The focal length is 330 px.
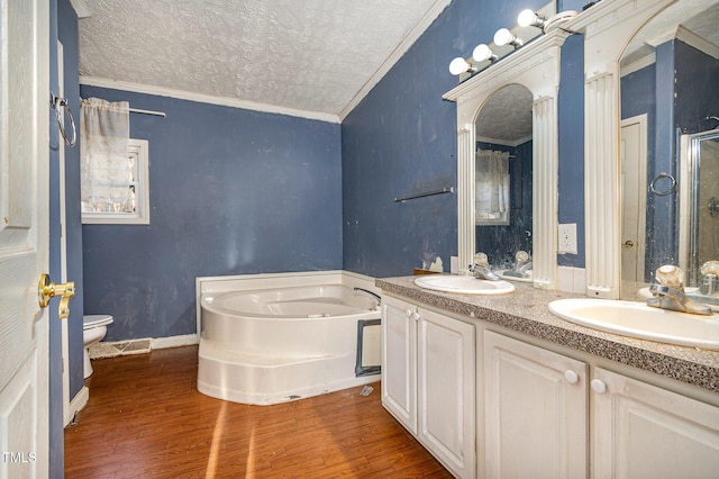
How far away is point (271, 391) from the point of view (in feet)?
7.06

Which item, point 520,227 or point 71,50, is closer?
point 520,227

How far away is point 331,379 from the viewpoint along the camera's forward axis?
229cm

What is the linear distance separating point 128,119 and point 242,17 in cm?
151

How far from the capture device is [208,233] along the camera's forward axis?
3.36 meters

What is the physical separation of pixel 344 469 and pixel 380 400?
67 cm

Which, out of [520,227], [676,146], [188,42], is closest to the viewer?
[676,146]

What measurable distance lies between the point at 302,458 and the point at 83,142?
300cm

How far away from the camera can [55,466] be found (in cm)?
102

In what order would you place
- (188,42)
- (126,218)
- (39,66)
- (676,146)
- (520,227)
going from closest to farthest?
(39,66)
(676,146)
(520,227)
(188,42)
(126,218)

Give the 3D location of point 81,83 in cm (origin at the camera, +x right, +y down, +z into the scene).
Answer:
(-243, -136, 291)

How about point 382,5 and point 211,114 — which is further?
point 211,114

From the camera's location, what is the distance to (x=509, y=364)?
1.10m

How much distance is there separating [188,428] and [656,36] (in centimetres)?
276

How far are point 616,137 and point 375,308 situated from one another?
1818mm

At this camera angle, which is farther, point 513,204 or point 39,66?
point 513,204

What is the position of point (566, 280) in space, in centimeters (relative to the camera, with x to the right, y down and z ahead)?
(92, 18, 147)

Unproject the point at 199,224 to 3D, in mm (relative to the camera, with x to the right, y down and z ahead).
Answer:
(-1601, -152, 3324)

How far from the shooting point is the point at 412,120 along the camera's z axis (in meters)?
2.56

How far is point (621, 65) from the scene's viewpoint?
127cm

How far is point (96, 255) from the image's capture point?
2.99 m

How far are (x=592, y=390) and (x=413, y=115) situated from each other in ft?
7.07

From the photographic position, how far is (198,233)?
10.9 feet
